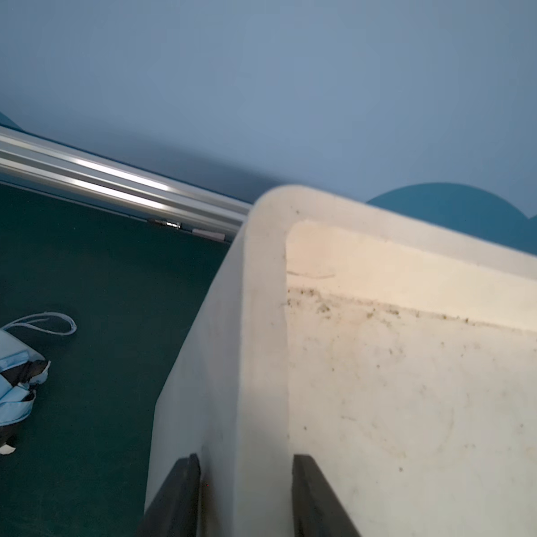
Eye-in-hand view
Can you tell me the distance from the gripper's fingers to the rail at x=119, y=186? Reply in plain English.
Looks like 13 in.
